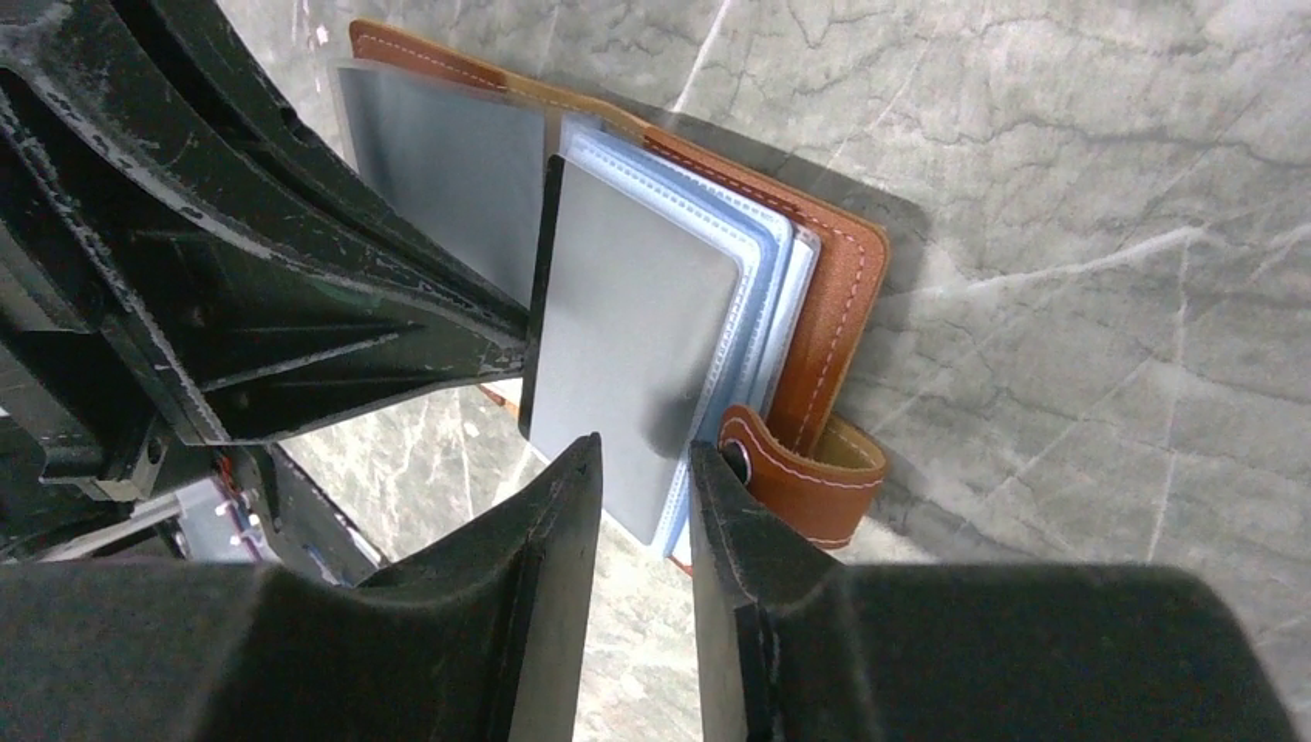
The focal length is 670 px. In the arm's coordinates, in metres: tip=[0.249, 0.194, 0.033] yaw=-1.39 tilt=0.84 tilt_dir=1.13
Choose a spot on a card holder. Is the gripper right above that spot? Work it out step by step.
Card holder: at (817, 464)
Going straight down, the gripper lands at: (663, 439)
Offset right in the picture: about 0.039 m
Offset up in the picture: about 0.009 m (as if seen from straight overhead; perspective puts the point's pixel below the landing spot)
Picture right, in the arm's axes = (cos(yaw), sin(yaw)) = (cos(-1.39), sin(-1.39)) = (0.180, -0.984)
Picture up, in the arm's axes = (-sin(yaw), cos(yaw)) = (0.984, 0.180)
Move = offset right * picture right + offset up * picture up = 0.039 * (0.180, -0.984) + 0.009 * (0.984, 0.180) = (0.016, -0.037) m
New position = tip + move = (0.249, 0.194) + (0.016, -0.037) = (0.265, 0.157) m
Distance to move = sqrt(0.016^2 + (-0.037)^2) = 0.040 m
Lined up (within 0.02 m)? 0.040 >= 0.02, so no
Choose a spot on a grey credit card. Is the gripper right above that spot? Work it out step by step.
Grey credit card: at (634, 286)
Going straight down, the gripper lands at: (663, 439)
Offset right in the picture: about -0.008 m
Offset up in the picture: about 0.034 m
Picture right, in the arm's axes = (cos(yaw), sin(yaw)) = (cos(-1.39), sin(-1.39)) = (0.180, -0.984)
Picture up, in the arm's axes = (-sin(yaw), cos(yaw)) = (0.984, 0.180)
Move = offset right * picture right + offset up * picture up = -0.008 * (0.180, -0.984) + 0.034 * (0.984, 0.180) = (0.032, 0.014) m
New position = tip + move = (0.249, 0.194) + (0.032, 0.014) = (0.281, 0.208) m
Distance to move = sqrt(0.032^2 + 0.014^2) = 0.035 m
Lined up (within 0.02 m)? 0.035 >= 0.02, so no
